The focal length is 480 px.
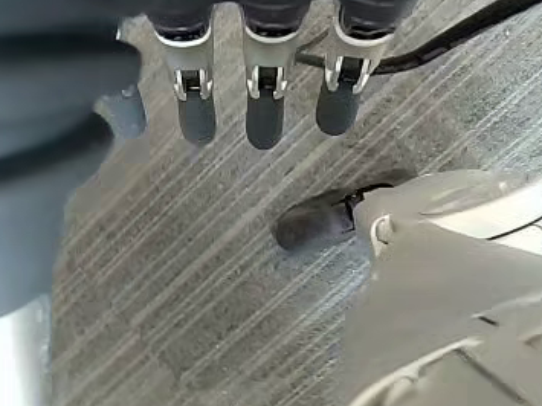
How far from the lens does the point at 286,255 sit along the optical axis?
0.626 meters

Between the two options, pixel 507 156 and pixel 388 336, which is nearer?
pixel 388 336

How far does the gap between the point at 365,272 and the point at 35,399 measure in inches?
22.35

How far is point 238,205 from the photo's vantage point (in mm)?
623

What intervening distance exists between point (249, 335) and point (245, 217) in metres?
0.159

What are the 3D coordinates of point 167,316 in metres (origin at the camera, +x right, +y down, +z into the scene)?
(-0.143, 0.157, 0.646)

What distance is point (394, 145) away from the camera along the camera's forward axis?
0.602 m

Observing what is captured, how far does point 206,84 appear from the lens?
0.191 metres

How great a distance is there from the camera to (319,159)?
2.001 ft

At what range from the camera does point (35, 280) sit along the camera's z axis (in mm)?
61

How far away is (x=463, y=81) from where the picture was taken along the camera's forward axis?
1.935ft

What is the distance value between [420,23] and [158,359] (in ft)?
1.789

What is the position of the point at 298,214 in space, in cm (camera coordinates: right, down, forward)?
(3.4, 1.5, 60.5)

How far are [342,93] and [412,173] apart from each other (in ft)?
1.378

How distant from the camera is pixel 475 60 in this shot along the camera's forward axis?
1.925 feet

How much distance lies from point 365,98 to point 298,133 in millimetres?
90

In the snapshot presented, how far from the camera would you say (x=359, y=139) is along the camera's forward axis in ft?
1.985

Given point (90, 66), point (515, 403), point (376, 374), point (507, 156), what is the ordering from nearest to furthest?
point (90, 66) < point (515, 403) < point (376, 374) < point (507, 156)

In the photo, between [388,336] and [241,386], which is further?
[241,386]

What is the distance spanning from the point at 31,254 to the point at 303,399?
0.643 metres

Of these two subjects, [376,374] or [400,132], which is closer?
[376,374]

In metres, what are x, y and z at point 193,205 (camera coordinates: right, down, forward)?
(-0.104, 0.004, 0.628)

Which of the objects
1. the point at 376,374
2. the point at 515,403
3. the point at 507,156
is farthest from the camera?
the point at 507,156
